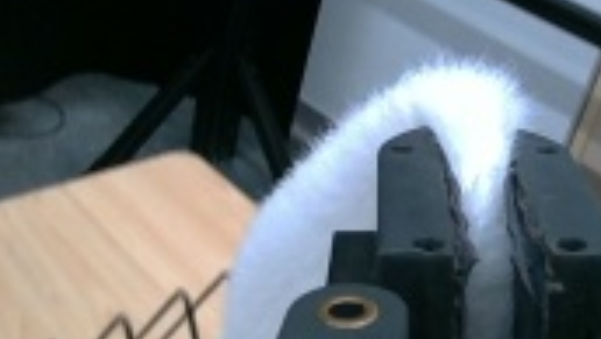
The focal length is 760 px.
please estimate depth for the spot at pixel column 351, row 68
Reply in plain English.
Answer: The spot at pixel column 351, row 68 sits 187 cm from the camera.
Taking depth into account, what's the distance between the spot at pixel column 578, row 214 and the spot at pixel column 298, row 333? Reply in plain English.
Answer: The 3D distance between the spot at pixel column 578, row 214 and the spot at pixel column 298, row 333 comes to 4 cm.
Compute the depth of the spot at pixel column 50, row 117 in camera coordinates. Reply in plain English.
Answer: The scene depth at the spot at pixel column 50, row 117 is 196 cm.
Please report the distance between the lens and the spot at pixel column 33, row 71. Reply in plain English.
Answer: The camera sees the spot at pixel column 33, row 71 at a depth of 175 cm.
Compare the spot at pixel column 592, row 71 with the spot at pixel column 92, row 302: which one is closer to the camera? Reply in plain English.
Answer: In this photo, of the spot at pixel column 592, row 71 and the spot at pixel column 92, row 302, the one closer to the camera is the spot at pixel column 92, row 302.
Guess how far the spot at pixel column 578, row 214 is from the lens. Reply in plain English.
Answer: The range from the camera to the spot at pixel column 578, row 214 is 8 cm.
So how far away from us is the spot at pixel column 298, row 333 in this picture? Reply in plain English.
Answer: The estimated depth of the spot at pixel column 298, row 333 from the camera is 7 cm.
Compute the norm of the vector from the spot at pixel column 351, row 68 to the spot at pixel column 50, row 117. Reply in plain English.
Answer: The spot at pixel column 50, row 117 lies at a distance from the spot at pixel column 351, row 68 of about 75 cm.
